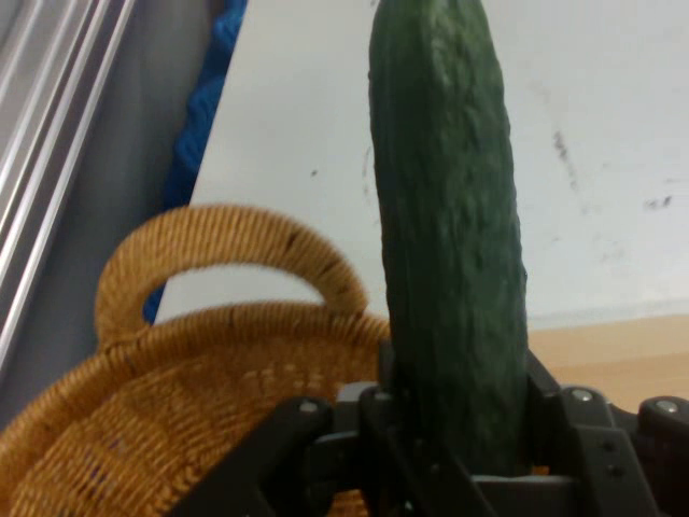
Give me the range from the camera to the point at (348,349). 275mm.
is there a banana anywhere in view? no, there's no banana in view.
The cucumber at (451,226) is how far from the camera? 129mm.
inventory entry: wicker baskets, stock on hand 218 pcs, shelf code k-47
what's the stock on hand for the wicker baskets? the stock on hand is 218 pcs.
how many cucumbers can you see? there's just one cucumber.
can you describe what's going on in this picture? a black gripper is holding a dark green cucumber upright in front of the camera. there's a woven wicker basket with a looped handle at the lower left, and behind it a white surface with some dark scuff marks. a strip of blue material and some shiny metal rails show up toward the left side.
